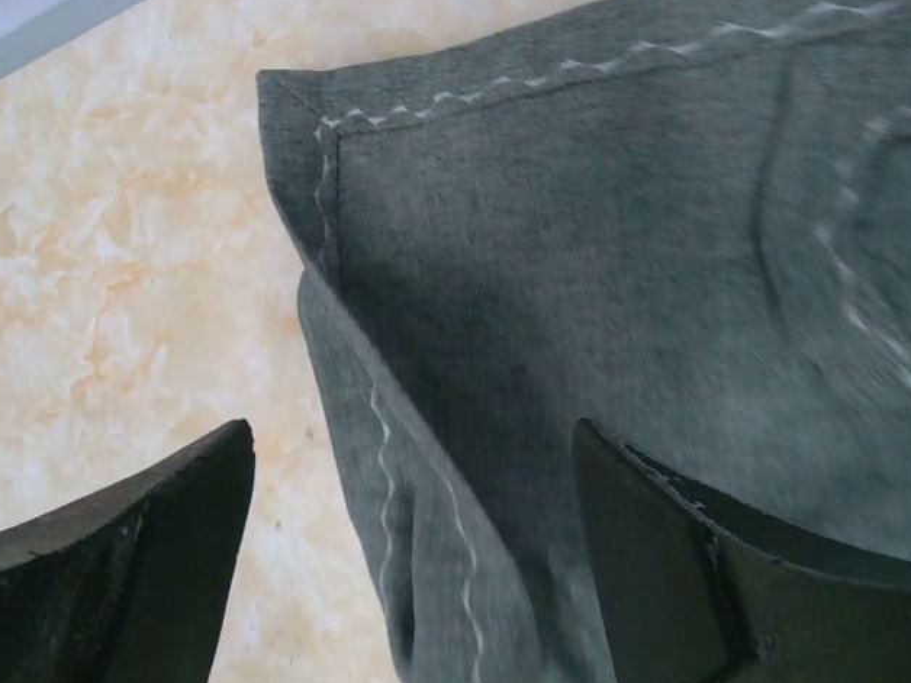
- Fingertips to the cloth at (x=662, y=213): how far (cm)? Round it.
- 11 cm
